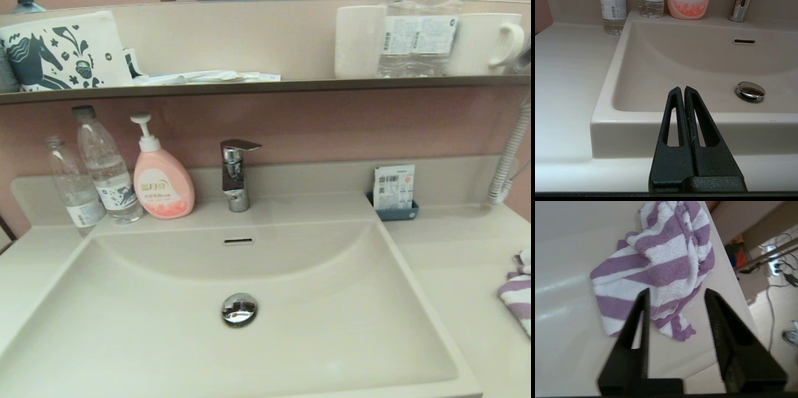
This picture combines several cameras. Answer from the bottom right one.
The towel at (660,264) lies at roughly two hundred three millimetres from the camera.
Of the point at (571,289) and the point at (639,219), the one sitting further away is the point at (639,219).
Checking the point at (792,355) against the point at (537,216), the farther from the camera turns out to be the point at (792,355).
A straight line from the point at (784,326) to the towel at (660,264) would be one thousand three hundred seventy-seven millimetres long.
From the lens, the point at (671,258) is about two hundred eight millimetres away.
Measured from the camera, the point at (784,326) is one thousand two hundred fifty-five millimetres away.
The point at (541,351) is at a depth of two hundred twenty-one millimetres.
